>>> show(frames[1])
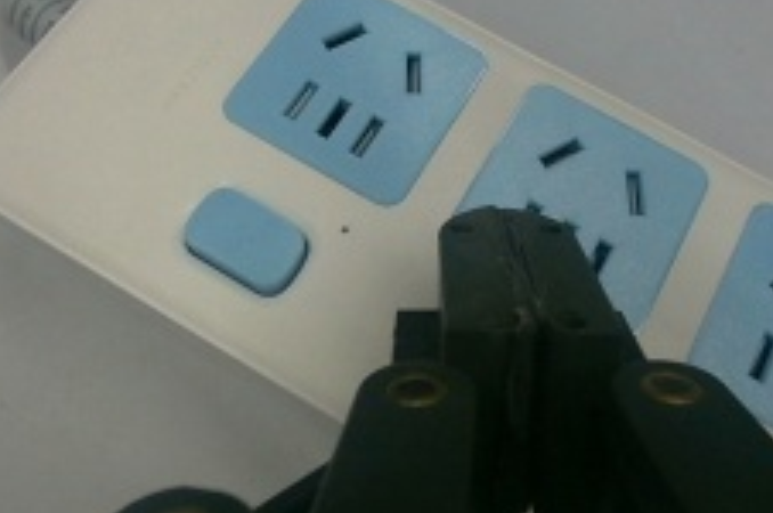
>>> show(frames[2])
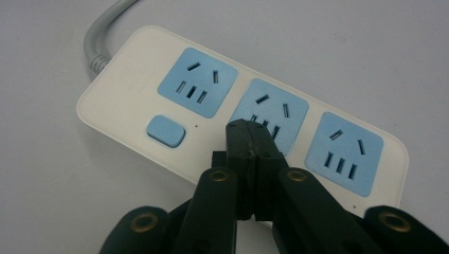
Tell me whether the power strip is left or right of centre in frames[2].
Left
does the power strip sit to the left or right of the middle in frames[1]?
Left
